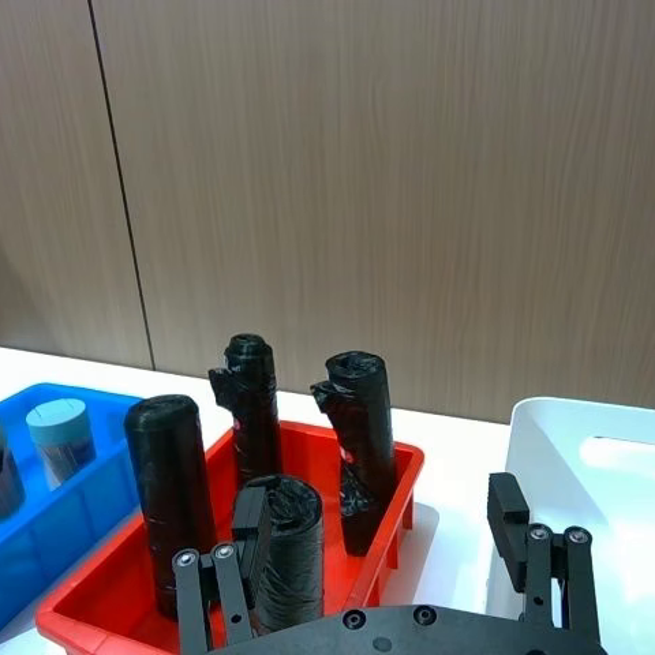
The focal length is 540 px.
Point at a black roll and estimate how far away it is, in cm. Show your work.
Position in the image: (164, 429)
Opposite edges: (142, 510), (208, 499)
Span in the image = √((208 - 142)² + (510 - 499)²) = 67 px
Real span ≈ 4.1 cm
Depth = focal length × real span / span in the image = 540 × 4.1 / 67 = 33.0 cm
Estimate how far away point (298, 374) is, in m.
0.691
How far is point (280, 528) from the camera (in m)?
0.241
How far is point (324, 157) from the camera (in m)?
0.580
